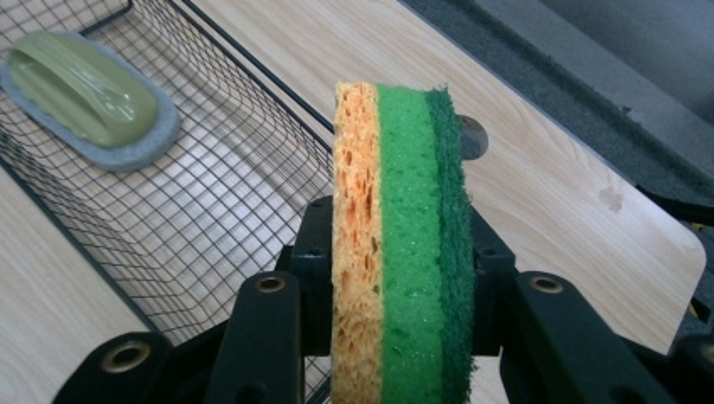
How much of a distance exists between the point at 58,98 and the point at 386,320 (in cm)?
32.2

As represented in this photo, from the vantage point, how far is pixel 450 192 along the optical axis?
0.07m

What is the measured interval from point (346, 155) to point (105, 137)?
0.888ft

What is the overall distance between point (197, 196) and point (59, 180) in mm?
105

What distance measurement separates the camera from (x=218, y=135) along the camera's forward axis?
0.31 m

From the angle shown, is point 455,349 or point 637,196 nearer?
point 455,349

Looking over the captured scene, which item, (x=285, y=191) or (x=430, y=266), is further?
(x=285, y=191)

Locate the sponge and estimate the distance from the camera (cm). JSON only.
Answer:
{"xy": [403, 244], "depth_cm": 6.9}

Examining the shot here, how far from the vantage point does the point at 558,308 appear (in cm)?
6.4

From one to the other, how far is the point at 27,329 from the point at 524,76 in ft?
4.39

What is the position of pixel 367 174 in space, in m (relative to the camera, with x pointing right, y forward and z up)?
(0.002, 0.074, 0.005)

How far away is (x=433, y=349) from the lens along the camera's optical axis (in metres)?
0.07

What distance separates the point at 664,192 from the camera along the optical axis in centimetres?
113.4

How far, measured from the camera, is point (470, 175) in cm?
33.8

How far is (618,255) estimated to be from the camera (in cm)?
33.2

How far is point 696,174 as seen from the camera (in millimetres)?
1169

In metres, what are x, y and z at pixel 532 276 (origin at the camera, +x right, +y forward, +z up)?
(0.036, 0.074, -0.015)

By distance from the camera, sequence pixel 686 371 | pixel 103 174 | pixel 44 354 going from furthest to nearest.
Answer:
pixel 103 174
pixel 44 354
pixel 686 371
